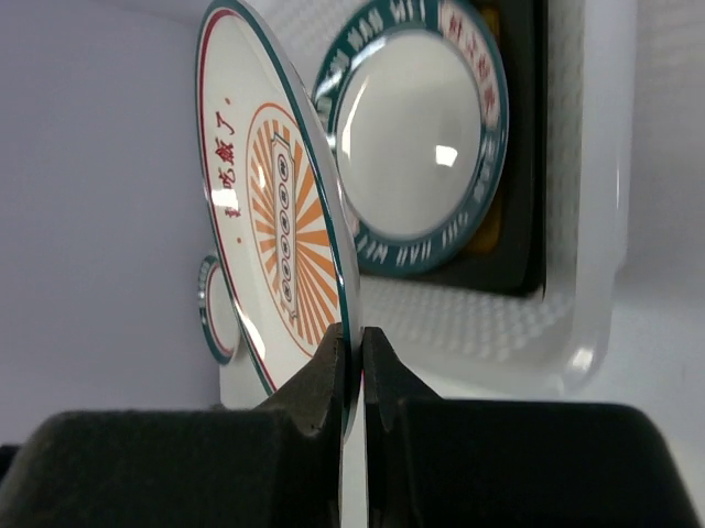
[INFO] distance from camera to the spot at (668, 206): 9 in
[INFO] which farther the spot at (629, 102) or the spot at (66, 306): The spot at (66, 306)
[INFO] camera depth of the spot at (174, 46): 29 in
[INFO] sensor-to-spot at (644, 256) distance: 9 in
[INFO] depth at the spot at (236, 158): 9 in
